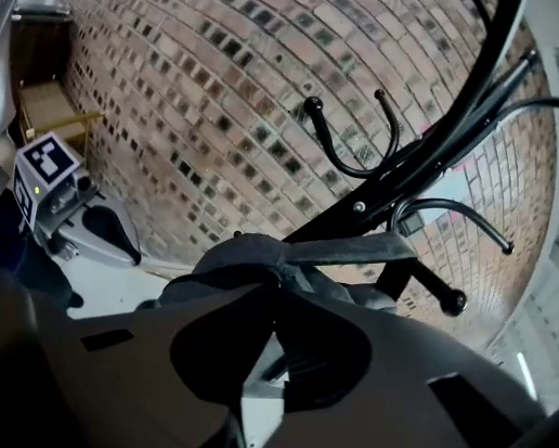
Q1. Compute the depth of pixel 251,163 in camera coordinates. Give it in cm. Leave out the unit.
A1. 48.6

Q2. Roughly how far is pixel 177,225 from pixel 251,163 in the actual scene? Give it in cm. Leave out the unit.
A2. 52.0

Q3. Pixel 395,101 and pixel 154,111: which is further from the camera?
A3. pixel 154,111

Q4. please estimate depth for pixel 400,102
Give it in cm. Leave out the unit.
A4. 30.1

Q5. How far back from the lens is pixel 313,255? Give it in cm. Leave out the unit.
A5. 13.9

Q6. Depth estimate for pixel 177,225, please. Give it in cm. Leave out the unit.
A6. 72.7

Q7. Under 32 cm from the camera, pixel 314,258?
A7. yes

